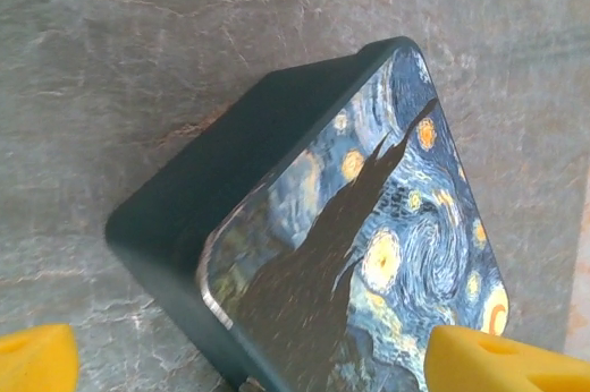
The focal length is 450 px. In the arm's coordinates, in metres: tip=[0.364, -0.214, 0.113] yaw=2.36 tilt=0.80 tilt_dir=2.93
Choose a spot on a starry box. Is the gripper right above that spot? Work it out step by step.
Starry box: at (341, 237)
Spot straight below the gripper: (80, 263)
Gap right in the picture: about 0.062 m
Gap up in the picture: about 0.012 m
Picture right, in the arm's axes = (cos(yaw), sin(yaw)) = (cos(2.36), sin(2.36)) = (-0.710, 0.704)
Picture up, in the arm's axes = (-sin(yaw), cos(yaw)) = (-0.704, -0.710)
Move = gap right * picture right + gap up * picture up = 0.062 * (-0.710, 0.704) + 0.012 * (-0.704, -0.710) = (-0.052, 0.035) m
Goal = tip + move = (0.364, -0.214) + (-0.052, 0.035) = (0.312, -0.179) m
Length of the move = sqrt((-0.052)^2 + 0.035^2) = 0.063 m
Lined up (within 0.02 m)? 0.063 >= 0.02, so no
